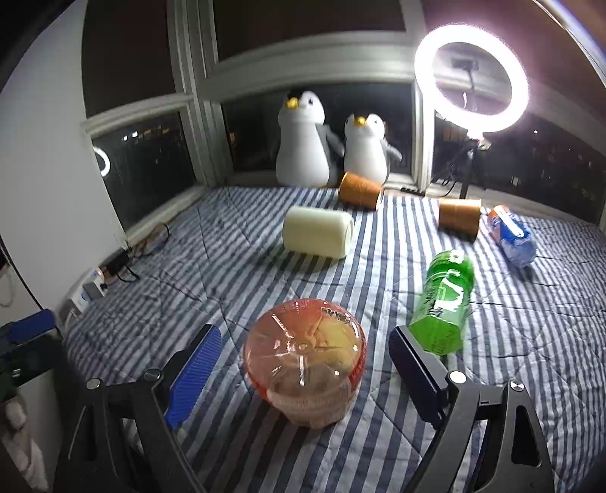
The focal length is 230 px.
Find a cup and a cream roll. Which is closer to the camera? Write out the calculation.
Cup: pixel (305, 360), depth: about 13.7 cm
Cream roll: pixel (317, 236), depth: about 34.5 cm
Comparison: 13.7 < 34.5
Closer: cup
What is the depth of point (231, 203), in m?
0.603
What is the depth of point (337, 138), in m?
0.559
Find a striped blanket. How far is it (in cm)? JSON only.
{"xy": [235, 266], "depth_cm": 38.4}
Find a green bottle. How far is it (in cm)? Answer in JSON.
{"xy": [445, 301], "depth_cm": 20.2}
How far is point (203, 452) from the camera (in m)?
0.157
